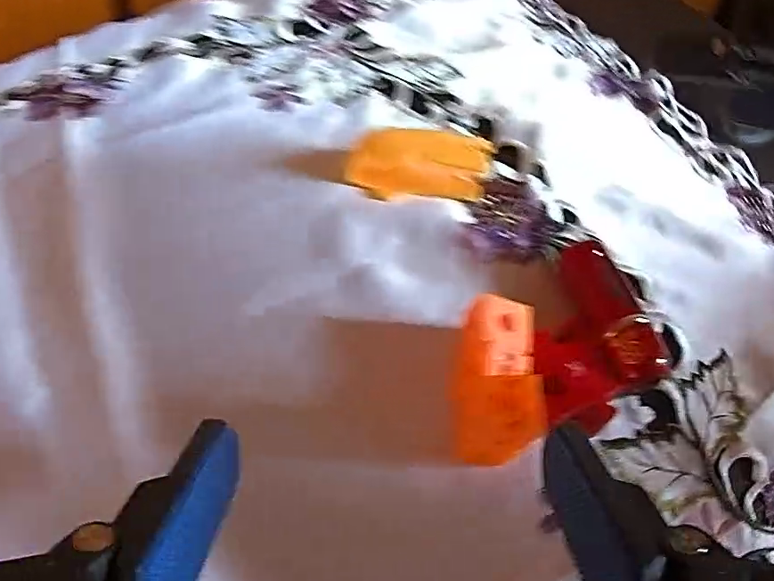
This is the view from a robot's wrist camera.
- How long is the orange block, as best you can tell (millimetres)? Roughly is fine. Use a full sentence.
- From one end to the other, the orange block is roughly 62 millimeters.
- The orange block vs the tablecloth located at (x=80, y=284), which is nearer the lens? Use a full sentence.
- Weighing the orange block against the tablecloth for camera distance, the nearer is the orange block.
